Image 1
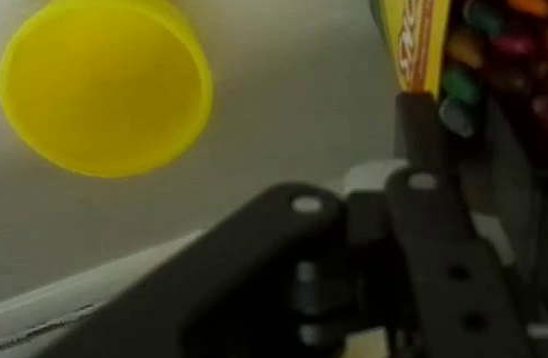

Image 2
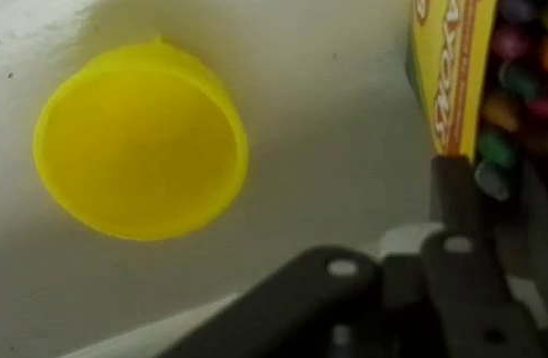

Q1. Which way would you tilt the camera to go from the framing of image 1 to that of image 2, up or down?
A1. up

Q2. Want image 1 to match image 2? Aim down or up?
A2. up

